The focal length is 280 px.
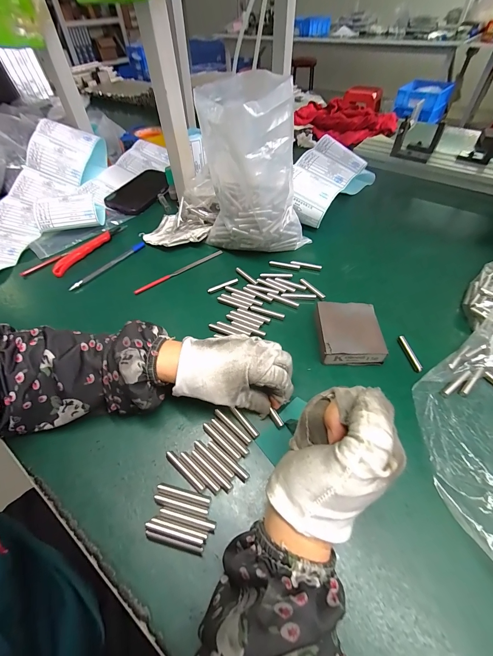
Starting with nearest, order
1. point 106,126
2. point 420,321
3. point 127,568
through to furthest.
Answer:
point 127,568
point 420,321
point 106,126

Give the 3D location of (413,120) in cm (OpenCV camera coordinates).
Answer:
(38.4, -47.8, 65.3)

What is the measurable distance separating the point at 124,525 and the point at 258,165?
0.395 meters

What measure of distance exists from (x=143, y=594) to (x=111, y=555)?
3.7 centimetres

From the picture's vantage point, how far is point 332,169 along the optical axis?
52.4cm

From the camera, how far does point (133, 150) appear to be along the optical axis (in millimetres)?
692

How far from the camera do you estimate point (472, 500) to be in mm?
235

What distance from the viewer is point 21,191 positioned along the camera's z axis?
0.555m

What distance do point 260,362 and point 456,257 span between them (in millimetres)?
432

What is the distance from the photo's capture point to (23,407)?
0.258 meters

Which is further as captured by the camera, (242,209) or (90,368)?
(242,209)

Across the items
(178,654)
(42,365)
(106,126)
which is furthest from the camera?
(106,126)

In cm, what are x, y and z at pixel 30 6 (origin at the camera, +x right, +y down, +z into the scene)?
(-35.7, -53.3, 47.0)

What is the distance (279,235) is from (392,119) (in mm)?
678

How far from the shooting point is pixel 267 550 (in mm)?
163

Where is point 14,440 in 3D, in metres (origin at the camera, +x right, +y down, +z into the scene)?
(-0.231, 0.113, 0.283)

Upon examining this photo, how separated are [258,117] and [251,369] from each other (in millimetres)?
275

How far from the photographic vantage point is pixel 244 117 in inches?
11.82

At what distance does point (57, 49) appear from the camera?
57.3 cm

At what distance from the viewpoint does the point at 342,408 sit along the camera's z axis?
0.566ft

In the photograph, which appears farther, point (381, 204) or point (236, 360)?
point (381, 204)

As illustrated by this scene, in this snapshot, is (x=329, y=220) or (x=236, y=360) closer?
(x=236, y=360)

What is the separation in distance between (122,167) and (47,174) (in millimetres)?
159
